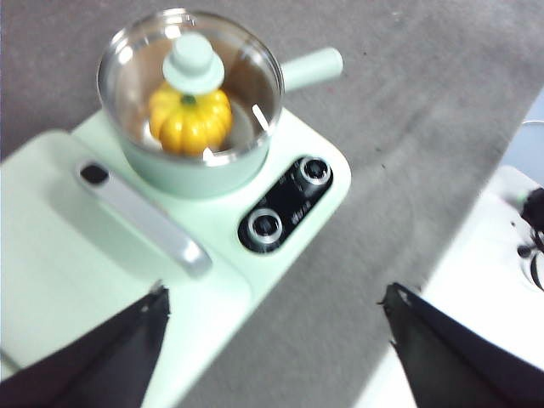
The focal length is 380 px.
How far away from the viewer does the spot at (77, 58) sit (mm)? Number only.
491
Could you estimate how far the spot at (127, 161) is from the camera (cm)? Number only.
39
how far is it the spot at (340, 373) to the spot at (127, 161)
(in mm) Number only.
314
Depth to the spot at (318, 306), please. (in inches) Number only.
17
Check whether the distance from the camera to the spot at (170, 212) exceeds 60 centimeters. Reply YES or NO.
NO
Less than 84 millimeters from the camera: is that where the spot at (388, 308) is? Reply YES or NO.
NO
